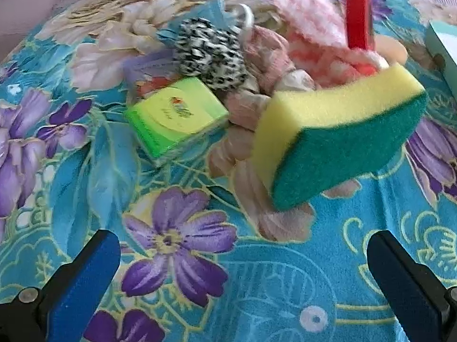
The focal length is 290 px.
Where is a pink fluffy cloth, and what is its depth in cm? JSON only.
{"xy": [310, 23], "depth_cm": 22.0}
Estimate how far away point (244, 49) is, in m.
0.22
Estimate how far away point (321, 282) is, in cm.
13.9
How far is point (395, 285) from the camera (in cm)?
8.2
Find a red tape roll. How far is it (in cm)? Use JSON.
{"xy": [359, 19], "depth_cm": 17.5}
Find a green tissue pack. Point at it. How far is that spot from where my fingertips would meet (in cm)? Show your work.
Where the fingertips would meet: at (241, 226), depth ≈ 13.1 cm
Green tissue pack: at (176, 118), depth ≈ 19.5 cm
Forward = object depth - fingertip depth = 19.5 - 13.1 = 6.4 cm
Right of the fingertips ≈ -4.4 cm
Down from the fingertips ≈ -5.7 cm
Straight-line distance = sqrt(forward^2 + right^2 + down^2) = sqrt(6.4^2 + (-4.4)^2 + (-5.7)^2) = 9.6 cm
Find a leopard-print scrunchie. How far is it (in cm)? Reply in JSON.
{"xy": [212, 53], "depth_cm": 20.6}
